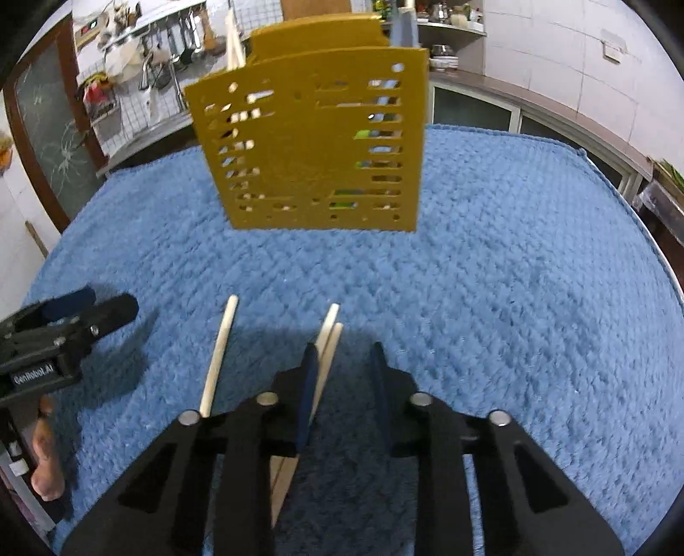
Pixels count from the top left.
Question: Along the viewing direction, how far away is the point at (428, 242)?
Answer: 181 millimetres.

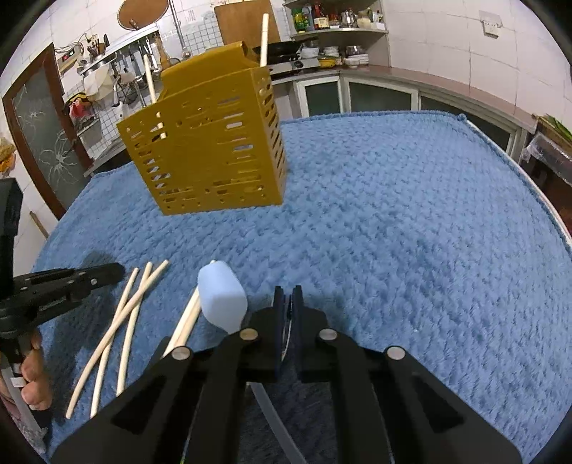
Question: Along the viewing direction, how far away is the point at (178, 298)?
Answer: 158 millimetres.

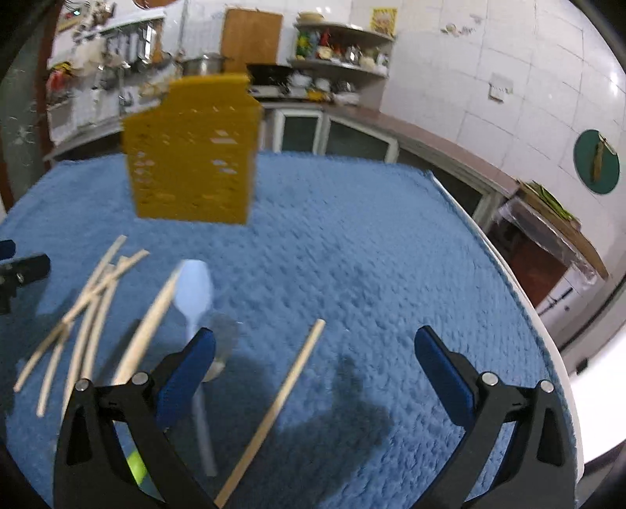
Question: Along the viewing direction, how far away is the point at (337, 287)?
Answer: 222 millimetres.

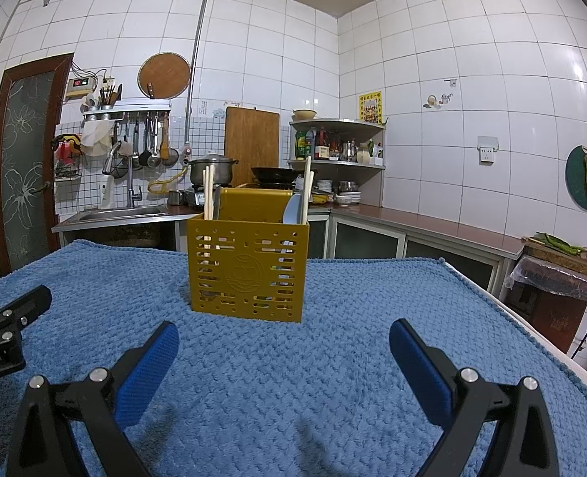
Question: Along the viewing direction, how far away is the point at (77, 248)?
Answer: 503 millimetres.

